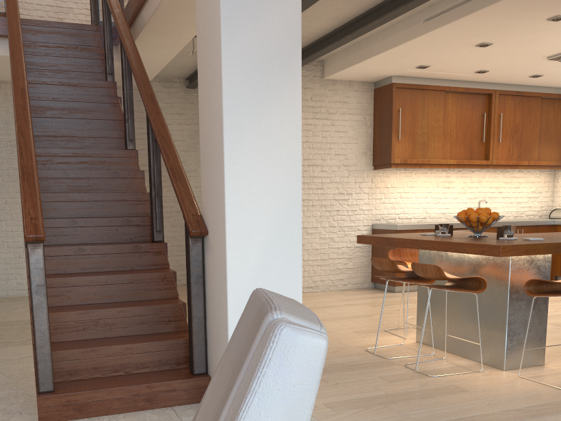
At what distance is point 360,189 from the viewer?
8.46 m

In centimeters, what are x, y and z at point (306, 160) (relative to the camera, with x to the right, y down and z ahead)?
(33, -64, 813)

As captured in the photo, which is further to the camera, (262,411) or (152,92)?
(152,92)

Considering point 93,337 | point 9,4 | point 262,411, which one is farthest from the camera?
point 9,4

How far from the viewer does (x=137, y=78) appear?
15.6 feet

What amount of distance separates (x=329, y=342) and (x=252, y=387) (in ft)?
14.2

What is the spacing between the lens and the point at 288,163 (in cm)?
331

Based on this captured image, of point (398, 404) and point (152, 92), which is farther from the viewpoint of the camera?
point (152, 92)

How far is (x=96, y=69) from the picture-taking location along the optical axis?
6.39 m

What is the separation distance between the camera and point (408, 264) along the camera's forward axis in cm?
521

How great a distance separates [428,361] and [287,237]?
183cm

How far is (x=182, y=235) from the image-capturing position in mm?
3794

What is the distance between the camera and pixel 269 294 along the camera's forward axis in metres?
1.17

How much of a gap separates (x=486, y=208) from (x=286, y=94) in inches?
83.9

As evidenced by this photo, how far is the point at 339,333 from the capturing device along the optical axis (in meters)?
5.48

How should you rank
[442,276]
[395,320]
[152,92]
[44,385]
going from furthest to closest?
1. [395,320]
2. [152,92]
3. [442,276]
4. [44,385]

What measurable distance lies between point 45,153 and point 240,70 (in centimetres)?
252

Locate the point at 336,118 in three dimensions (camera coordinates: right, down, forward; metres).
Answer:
(0.74, -1.20, 8.30)

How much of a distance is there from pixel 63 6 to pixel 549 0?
603 centimetres

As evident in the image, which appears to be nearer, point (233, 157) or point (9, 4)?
point (233, 157)

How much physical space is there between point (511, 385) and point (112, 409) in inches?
99.4

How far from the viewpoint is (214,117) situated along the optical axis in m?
3.30

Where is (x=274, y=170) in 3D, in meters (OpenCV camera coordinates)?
(-0.03, -0.21, 3.28)
